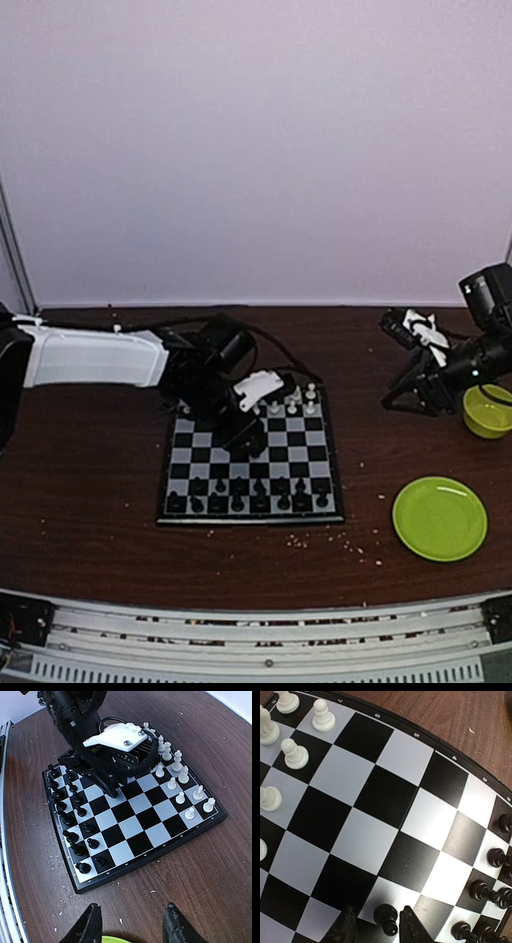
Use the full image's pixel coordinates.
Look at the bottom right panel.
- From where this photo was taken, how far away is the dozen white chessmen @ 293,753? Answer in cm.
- 9 centimeters or so.
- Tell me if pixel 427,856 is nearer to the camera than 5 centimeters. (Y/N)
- N.
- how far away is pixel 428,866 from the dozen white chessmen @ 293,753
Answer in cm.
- Somewhere around 11 centimeters.
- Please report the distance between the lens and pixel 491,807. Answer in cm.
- Somewhere near 13 centimeters.
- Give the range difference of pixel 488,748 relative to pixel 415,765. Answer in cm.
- Depth difference is 3 centimeters.
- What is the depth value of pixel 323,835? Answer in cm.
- It's 10 centimeters away.
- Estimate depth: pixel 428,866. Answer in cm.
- Roughly 11 centimeters from the viewpoint.
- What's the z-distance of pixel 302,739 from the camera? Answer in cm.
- The depth is 10 centimeters.
